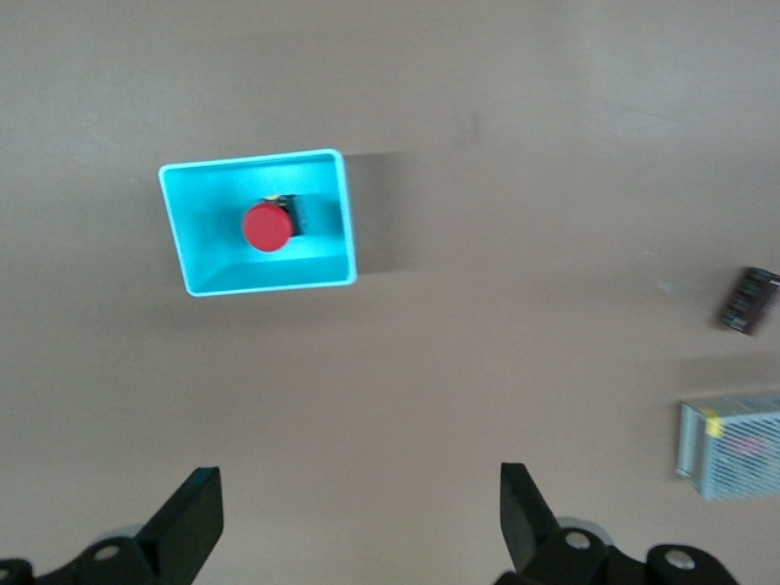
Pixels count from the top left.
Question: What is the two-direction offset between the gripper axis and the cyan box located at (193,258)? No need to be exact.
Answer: 16 cm left, 7 cm up.

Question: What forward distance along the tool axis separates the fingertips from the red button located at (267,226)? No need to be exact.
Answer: 22 cm.

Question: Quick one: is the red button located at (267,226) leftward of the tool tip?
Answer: Yes.

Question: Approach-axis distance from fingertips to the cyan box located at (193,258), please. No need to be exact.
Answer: 25 cm.

